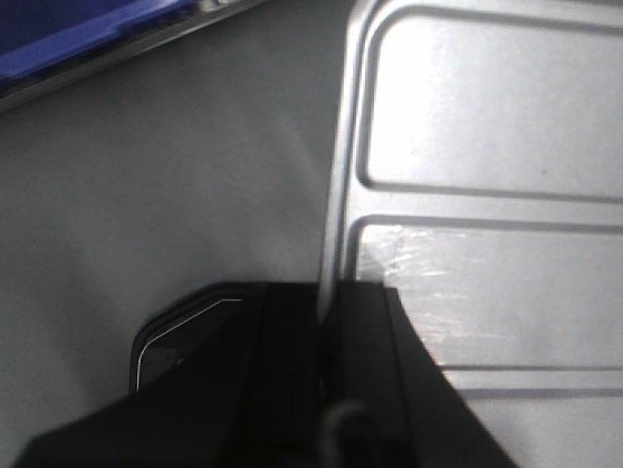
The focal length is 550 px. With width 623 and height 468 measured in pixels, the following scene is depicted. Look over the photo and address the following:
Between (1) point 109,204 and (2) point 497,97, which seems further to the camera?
(1) point 109,204

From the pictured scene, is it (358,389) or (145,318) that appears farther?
(145,318)

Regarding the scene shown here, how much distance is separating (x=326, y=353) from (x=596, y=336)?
87 mm

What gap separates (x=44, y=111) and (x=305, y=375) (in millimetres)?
1009

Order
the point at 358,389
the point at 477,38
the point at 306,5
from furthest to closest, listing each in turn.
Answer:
the point at 306,5 → the point at 477,38 → the point at 358,389

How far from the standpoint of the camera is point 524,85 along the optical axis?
0.13m

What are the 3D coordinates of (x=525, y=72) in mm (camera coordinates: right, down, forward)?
(52, -40, 134)

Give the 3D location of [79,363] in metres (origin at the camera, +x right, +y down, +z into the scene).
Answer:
(-0.405, 0.226, 0.986)

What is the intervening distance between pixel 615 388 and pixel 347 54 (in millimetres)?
115

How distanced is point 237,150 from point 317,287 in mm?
862

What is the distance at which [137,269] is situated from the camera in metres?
1.00

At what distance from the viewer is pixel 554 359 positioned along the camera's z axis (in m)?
0.15

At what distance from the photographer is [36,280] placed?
973 mm

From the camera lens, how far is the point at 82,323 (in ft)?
3.18

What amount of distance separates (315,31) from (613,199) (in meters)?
0.87

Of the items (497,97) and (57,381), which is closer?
(497,97)

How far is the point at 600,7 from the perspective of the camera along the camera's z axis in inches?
5.23

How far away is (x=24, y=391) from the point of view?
3.345 ft

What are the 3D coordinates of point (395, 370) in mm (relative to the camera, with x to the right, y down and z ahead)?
(13, 21, 88)

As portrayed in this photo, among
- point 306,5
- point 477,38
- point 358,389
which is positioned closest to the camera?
point 358,389

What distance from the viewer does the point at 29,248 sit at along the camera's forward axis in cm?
100.2

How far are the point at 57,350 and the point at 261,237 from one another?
0.40 meters

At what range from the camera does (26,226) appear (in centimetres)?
100.6
